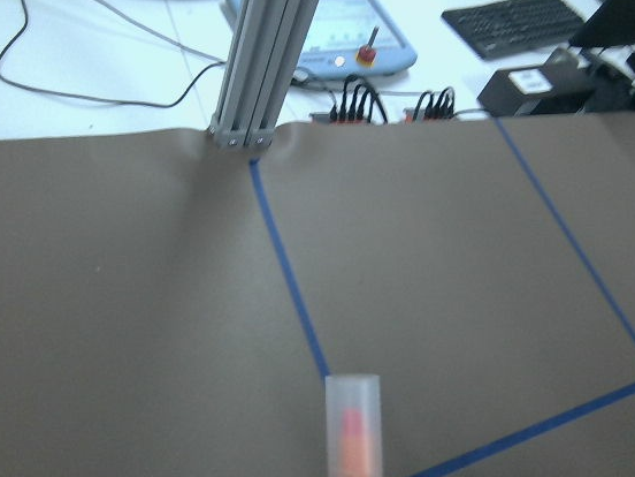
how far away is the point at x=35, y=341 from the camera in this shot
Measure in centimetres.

44.9 cm

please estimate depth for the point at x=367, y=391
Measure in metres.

0.148 m

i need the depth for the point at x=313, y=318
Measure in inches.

22.6 in

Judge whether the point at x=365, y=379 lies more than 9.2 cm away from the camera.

Yes

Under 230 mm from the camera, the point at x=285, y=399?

No

